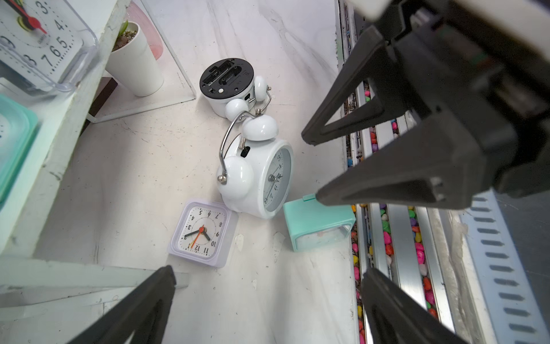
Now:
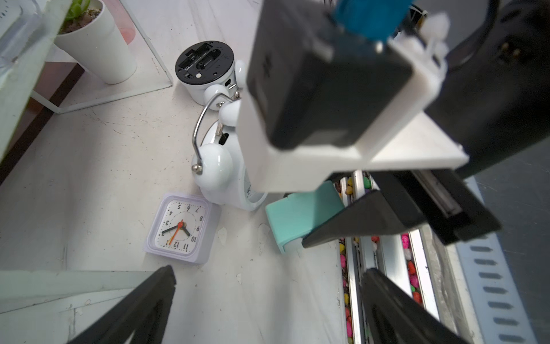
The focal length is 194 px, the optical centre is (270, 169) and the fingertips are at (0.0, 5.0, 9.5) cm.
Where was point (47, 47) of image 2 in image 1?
[101, 71]
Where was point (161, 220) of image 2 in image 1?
[184, 225]
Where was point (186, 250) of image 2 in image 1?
[206, 254]
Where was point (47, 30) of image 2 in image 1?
[101, 57]
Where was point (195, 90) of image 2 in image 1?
[217, 103]
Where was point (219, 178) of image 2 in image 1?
[241, 188]
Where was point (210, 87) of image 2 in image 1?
[231, 101]
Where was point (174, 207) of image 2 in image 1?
[195, 213]
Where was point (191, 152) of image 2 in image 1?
[215, 163]
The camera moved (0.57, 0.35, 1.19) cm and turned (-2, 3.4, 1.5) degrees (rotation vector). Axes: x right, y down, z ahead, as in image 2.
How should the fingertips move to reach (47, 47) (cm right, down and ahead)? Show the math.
Same point in image 1: (101, 71)
Lens distortion: small
Corrected for the turn = (101, 71) rotated by (2, -3.4, -1.5) degrees = (73, 61)
Disparity in x = 73 − 47 = 26 px
Pixels from centre = 73 − 270 = -197 px
Depth = (focal length × move right − pixels from centre × move ahead) ÷ disparity = (194 × 0.57 − (-197) × 1.19) ÷ 26 = (110.58 − (-234.43)) ÷ 26 = 345.01 ÷ 26 = 13.3 cm
Right of the camera ≈ -15.4 cm
Down from the camera ≈ -7.9 cm
From the fingertips = (right, down, depth) − fingertips = (-15.4, -7.9, 13.3) − (0.0, 5.0, 9.5) = (-15.4, -12.9, 3.8) cm
Between the fingers? no
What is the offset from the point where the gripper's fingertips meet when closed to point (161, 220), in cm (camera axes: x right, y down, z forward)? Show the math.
Same point in image 1: (184, 225)
Lens distortion: small
Corrected for the turn = (184, 225) rotated by (2, -3.4, -1.5) degrees = (172, 222)
Disparity in x = 172 − 161 = 11 px
Pixels from centre = 172 − 270 = -98 px
Depth = (focal length × move right − pixels from centre × move ahead) ÷ disparity = (194 × 0.57 − (-98) × 1.19) ÷ 11 = (110.58 − (-116.62)) ÷ 11 = 227.2 ÷ 11 = 20.7 cm
Right of the camera ≈ -11.6 cm
Down from the camera ≈ 5.1 cm
From the fingertips = (right, down, depth) − fingertips = (-11.6, 5.1, 20.7) − (0.0, 5.0, 9.5) = (-11.6, 0.1, 11.2) cm
Between the fingers? no
